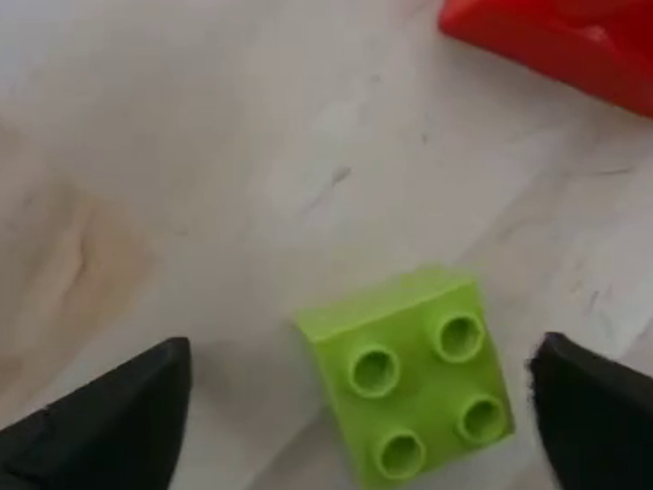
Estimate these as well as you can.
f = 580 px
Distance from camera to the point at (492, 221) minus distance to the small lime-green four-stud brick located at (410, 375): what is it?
approx. 0.9in
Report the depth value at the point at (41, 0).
approx. 3.9in
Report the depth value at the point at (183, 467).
approx. 4.4in
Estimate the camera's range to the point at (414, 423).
approx. 4.0in
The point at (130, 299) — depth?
approx. 4.2in
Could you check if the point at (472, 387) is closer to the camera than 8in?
yes
